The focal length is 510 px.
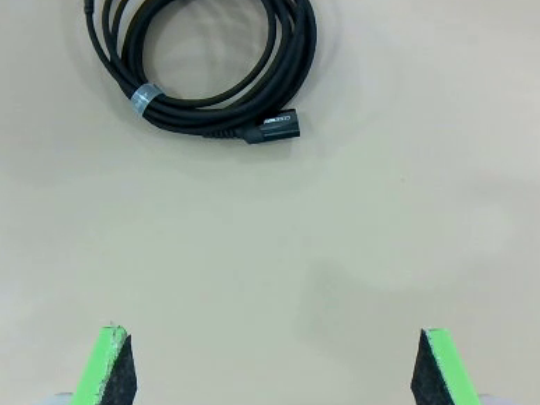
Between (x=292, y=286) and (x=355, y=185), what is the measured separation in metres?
0.07

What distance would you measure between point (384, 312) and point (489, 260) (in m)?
0.08

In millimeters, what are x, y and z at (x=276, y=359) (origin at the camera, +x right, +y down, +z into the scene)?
(4, 93, 290)

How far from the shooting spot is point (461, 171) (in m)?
0.30

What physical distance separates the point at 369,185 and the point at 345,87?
6.2cm

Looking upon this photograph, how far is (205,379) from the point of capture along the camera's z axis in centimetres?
28.7

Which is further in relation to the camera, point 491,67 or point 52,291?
point 491,67

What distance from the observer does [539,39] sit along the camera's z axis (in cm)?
31.4

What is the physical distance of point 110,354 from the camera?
118 millimetres

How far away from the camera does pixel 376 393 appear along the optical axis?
0.958ft

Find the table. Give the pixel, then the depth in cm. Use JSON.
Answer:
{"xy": [369, 271], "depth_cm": 29.7}

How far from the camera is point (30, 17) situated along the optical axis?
0.30 meters

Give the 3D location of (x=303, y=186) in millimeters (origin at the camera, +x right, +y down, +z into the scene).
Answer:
(20, -10, 298)

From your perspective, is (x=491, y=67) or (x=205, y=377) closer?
(x=205, y=377)

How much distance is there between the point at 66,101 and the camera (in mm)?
294

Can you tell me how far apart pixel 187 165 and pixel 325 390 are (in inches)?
6.24

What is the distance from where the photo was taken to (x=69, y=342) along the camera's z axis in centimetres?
28.4

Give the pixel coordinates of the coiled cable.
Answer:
(300, 42)
